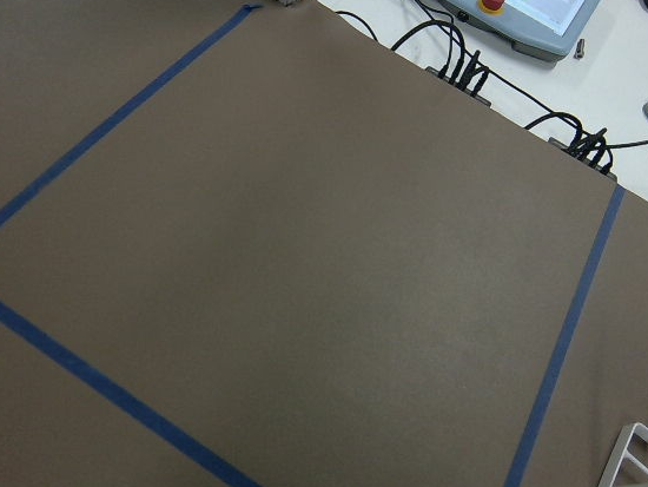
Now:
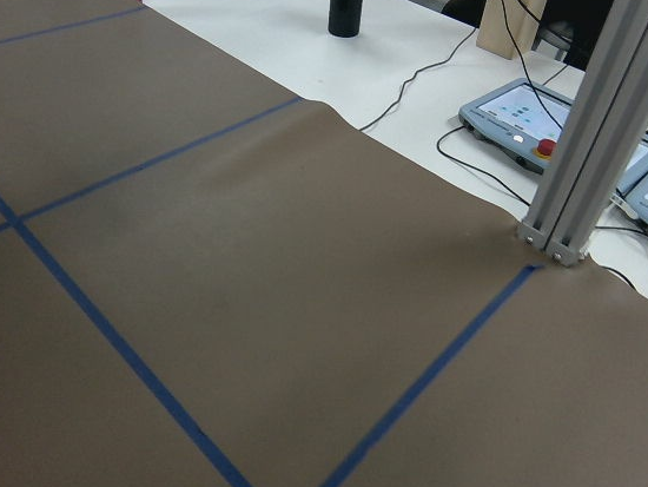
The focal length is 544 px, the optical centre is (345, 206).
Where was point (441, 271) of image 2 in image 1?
[149, 15]
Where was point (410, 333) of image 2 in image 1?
[104, 77]
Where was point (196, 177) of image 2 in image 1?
out of view
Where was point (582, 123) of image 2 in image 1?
out of view
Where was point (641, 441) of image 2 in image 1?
[325, 156]
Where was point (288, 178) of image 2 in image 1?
out of view
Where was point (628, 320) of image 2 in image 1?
[339, 54]
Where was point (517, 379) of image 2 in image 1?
[215, 112]
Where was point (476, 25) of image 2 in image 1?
out of view
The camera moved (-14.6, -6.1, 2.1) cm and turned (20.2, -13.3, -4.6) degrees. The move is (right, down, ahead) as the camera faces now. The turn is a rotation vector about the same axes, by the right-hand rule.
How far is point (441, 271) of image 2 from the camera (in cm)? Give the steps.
Match in image 1: (149, 15)
Lens distortion: small
Corrected for the turn = (149, 15) rotated by (-20.2, 13.3, 4.6) degrees = (298, 210)
Disparity in x = 298 − 441 = -143 px
Pixels from centre = 298 − 345 = -47 px
Depth = (focal length × move right − pixels from centre × move ahead) ÷ disparity = (544 × (-14.6) − (-47) × 2.1) ÷ (-143) = (-7942.4 − (-98.7)) ÷ (-143) = -7843.7 ÷ (-143) = 54.9 cm
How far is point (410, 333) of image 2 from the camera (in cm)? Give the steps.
Match in image 1: (104, 77)
Lens distortion: small
Corrected for the turn = (104, 77) rotated by (-20.2, 13.3, 4.6) degrees = (250, 262)
Disparity in x = 250 − 410 = -160 px
Pixels from centre = 250 − 345 = -95 px
Depth = (focal length × move right − pixels from centre × move ahead) ÷ disparity = (544 × (-14.6) − (-95) × 2.1) ÷ (-160) = (-7942.4 − (-199.5)) ÷ (-160) = -7742.9 ÷ (-160) = 48.4 cm
